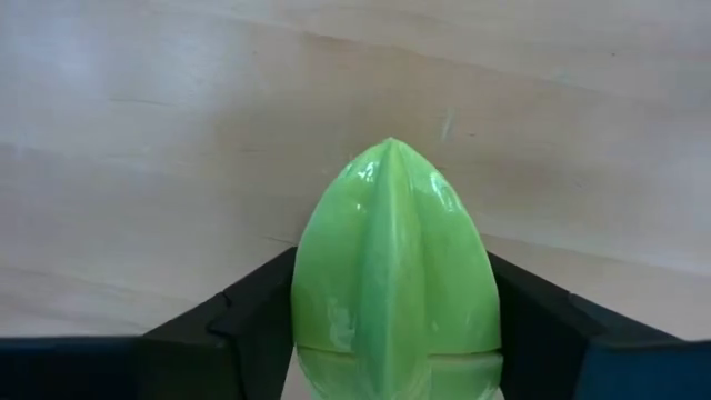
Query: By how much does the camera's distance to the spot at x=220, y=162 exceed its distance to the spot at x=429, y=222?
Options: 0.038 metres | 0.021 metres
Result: 0.021 metres
